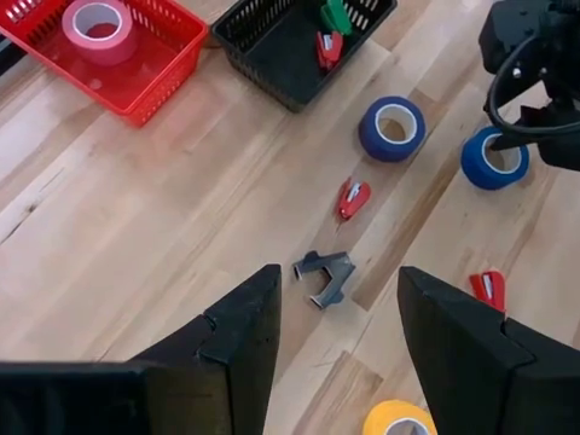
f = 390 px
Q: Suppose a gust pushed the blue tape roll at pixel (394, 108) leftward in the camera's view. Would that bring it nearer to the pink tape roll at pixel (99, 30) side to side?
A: yes
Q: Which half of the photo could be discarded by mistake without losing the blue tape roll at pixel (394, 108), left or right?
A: left
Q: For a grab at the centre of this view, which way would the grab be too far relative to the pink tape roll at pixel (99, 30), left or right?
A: right
